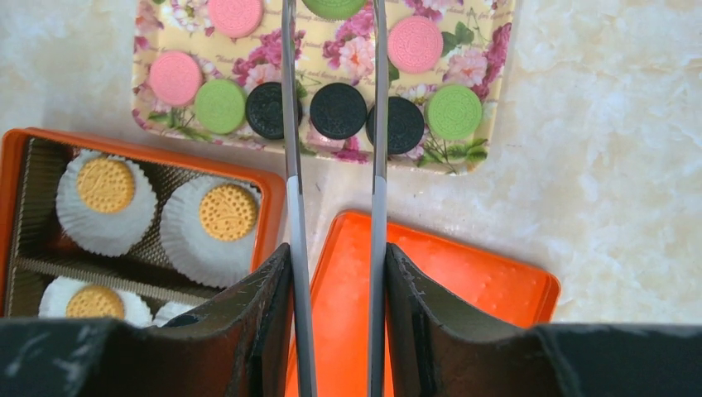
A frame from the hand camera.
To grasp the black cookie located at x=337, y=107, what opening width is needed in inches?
1.8
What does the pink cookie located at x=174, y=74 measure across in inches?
1.7
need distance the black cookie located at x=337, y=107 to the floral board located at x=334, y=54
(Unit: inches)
1.8
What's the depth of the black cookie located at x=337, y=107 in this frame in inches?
11.3
